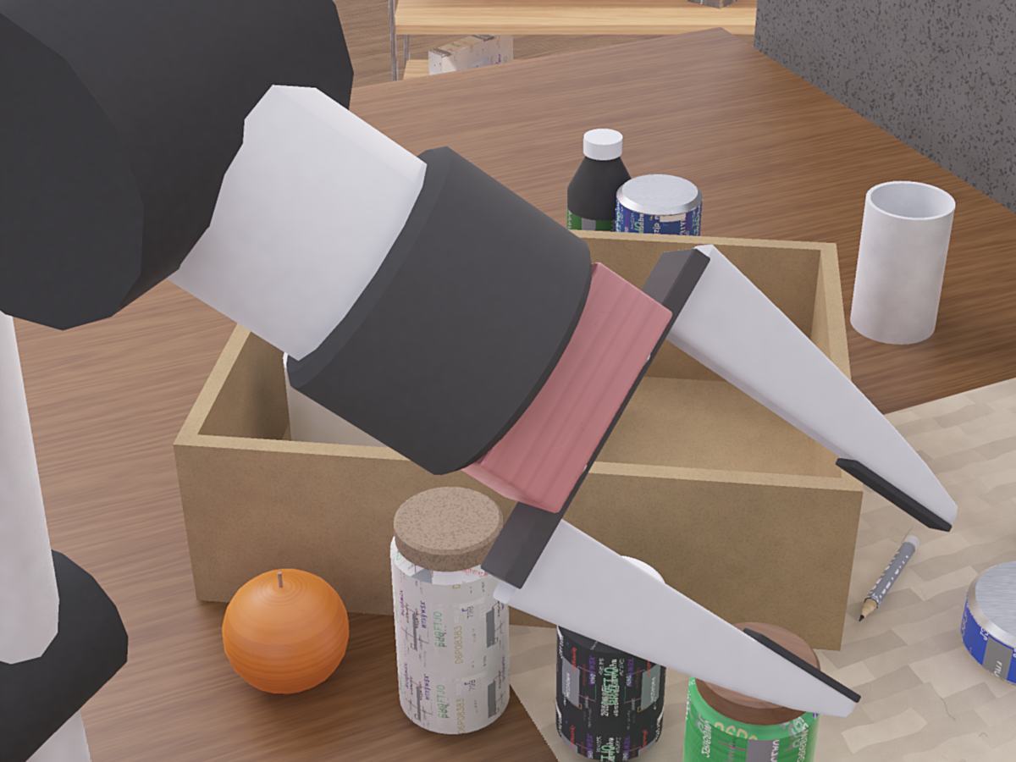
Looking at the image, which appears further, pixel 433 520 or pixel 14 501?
pixel 433 520

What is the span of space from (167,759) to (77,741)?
0.14 meters

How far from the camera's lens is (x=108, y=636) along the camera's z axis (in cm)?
71.7

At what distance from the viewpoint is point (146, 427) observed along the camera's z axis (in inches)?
44.92

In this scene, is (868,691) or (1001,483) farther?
(1001,483)

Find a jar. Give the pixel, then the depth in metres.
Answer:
(449, 611), 0.822 metres

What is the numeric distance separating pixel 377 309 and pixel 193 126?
2.37 inches

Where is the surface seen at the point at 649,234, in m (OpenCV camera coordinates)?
(0.104, -0.107, 1.132)

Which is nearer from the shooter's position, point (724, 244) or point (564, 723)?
point (564, 723)

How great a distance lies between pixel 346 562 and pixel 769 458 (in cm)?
32.6

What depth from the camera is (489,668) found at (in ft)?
2.81

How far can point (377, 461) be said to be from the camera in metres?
0.90

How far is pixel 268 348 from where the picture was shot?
1069 millimetres

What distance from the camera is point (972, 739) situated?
87.2 cm

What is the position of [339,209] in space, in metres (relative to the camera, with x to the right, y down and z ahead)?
(-0.041, -0.041, 0.371)

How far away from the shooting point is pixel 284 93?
373mm

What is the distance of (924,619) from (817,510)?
134mm

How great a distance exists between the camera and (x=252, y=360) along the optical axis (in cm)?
103.0
